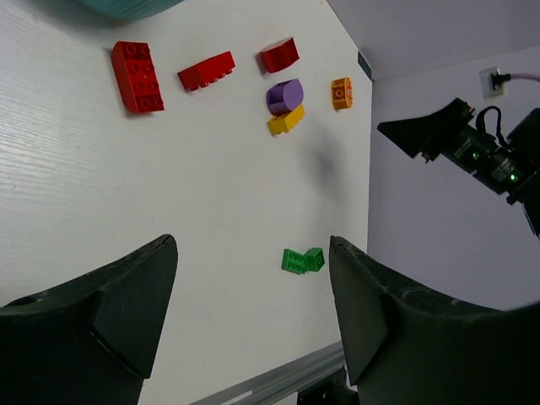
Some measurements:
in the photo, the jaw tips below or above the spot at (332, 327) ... Above
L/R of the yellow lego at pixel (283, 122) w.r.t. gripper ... Right
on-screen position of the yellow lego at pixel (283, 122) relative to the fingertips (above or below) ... Above
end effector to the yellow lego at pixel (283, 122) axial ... 323 mm
